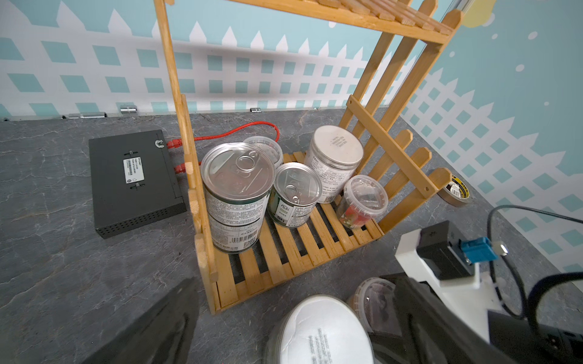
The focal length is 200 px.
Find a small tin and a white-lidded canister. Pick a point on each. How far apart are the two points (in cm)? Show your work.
Small tin: pixel (297, 185), depth ≈ 29.6 cm
White-lidded canister: pixel (335, 147), depth ≈ 30.5 cm
Difference in the image plane ≈ 7.8 cm
Depth difference = 30.5 - 29.6 = 0.9 cm
Distance = sqrt(difference in the image plane^2 + depth difference^2) = sqrt(7.8^2 + 0.9^2) = 7.9 cm
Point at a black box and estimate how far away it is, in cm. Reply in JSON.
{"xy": [132, 180], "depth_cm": 29.4}
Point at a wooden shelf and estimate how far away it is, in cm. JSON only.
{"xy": [294, 257], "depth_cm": 29.4}
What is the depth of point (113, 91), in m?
0.392
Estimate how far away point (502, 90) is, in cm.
54.2
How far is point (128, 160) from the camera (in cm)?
30.9
